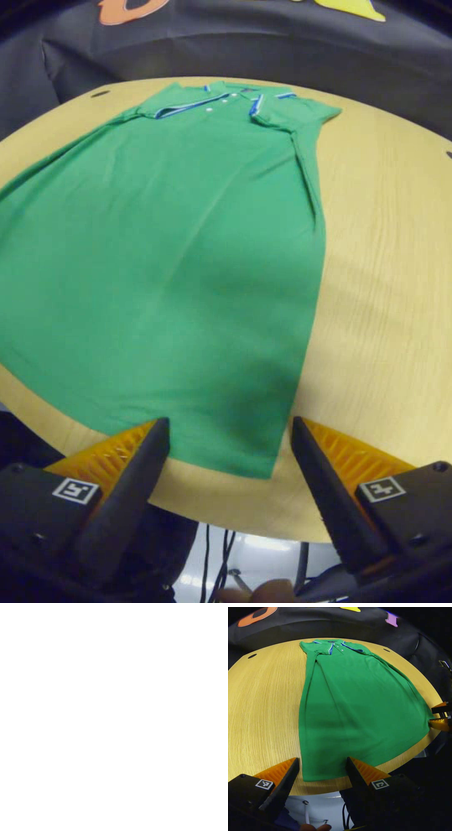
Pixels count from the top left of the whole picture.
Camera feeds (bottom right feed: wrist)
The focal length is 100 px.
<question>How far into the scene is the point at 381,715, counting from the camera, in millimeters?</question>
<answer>181 millimeters</answer>
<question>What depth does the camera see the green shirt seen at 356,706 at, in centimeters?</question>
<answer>17.8 centimeters</answer>
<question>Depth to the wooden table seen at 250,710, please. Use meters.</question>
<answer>0.141 meters</answer>
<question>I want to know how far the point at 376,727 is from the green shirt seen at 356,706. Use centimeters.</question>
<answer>5.4 centimeters</answer>
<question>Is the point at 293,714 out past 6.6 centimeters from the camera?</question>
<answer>Yes</answer>
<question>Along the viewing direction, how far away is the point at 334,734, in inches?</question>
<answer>5.9 inches</answer>
